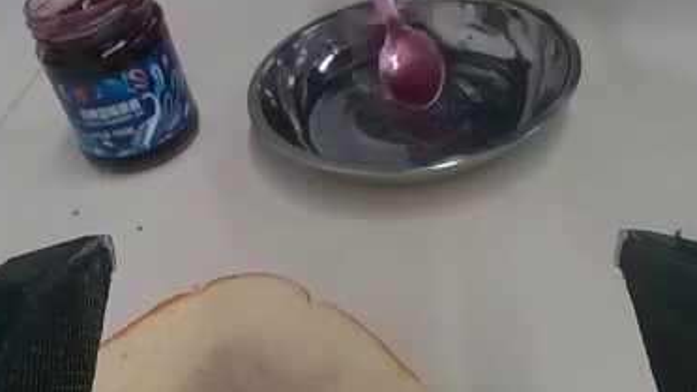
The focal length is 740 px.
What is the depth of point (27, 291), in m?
0.075
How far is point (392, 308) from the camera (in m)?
0.250
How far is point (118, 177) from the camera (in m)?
0.340
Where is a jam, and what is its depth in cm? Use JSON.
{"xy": [96, 21], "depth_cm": 29.7}
